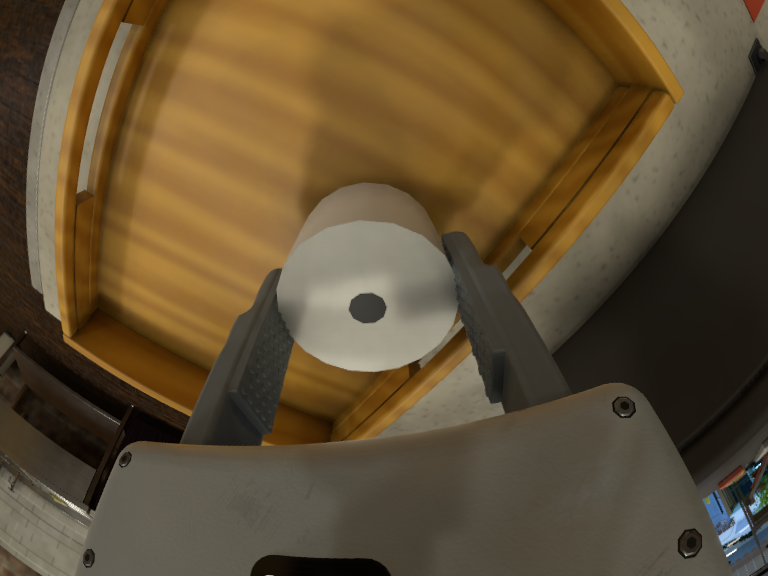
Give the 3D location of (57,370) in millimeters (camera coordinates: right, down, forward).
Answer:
(-2632, 665, 1603)

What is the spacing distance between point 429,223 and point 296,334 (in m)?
0.07

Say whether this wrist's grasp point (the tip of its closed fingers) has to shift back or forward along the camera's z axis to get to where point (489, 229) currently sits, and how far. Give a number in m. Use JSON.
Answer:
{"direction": "forward", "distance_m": 0.023}

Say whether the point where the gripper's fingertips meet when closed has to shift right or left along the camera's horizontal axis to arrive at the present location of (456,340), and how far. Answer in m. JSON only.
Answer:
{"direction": "right", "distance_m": 0.045}

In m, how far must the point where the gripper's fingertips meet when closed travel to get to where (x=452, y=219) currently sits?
0.05

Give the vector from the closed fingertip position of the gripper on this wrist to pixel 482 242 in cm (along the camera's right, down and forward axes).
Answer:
(6.2, -1.5, 2.7)

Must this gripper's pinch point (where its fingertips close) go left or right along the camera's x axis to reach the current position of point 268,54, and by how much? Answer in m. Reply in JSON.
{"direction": "left", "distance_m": 0.046}

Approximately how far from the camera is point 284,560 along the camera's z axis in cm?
3.0

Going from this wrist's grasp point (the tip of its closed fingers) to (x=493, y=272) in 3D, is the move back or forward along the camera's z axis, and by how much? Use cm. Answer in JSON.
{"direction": "back", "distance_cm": 4.7}

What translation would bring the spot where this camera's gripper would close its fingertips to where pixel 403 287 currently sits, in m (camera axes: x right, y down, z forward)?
(0.014, 0.010, -0.032)

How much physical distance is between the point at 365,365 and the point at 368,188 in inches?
2.96

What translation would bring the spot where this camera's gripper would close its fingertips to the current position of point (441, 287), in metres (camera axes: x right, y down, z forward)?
(0.028, 0.010, -0.031)

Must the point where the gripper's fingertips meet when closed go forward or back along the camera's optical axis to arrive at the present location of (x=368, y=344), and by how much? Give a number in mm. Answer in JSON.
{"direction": "back", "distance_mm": 18}

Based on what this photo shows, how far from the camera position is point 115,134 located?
4.82 inches

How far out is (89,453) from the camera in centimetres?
159.7

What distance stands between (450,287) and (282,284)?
0.06 meters

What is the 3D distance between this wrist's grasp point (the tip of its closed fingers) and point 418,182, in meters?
0.05

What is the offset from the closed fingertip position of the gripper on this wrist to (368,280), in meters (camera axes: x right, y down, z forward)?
(0.002, 0.008, -0.034)

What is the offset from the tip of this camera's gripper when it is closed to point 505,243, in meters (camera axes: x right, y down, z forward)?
(0.072, -0.013, 0.018)

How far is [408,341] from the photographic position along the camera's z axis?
0.13 metres
